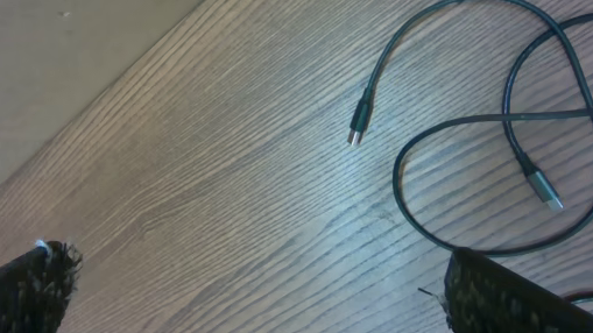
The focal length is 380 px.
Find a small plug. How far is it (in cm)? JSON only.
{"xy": [538, 181], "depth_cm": 27.0}
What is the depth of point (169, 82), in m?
0.418
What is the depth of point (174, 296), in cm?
40.3
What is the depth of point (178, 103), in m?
0.412
